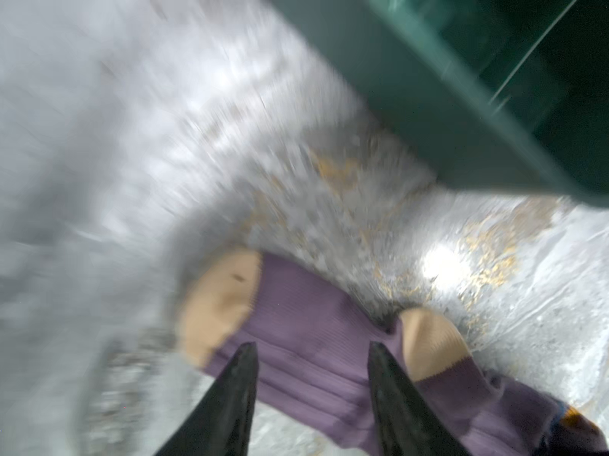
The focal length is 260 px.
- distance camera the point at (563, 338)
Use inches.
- About 7.4 in from the camera.
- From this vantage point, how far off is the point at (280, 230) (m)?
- It's roughly 0.186 m from the lens.
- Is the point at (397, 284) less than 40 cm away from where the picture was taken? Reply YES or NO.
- YES
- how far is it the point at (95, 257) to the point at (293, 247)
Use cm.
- roughly 13.7 cm
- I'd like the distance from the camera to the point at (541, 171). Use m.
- The camera is 0.094 m from the point at (541, 171).
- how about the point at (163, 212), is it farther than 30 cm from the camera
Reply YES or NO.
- NO
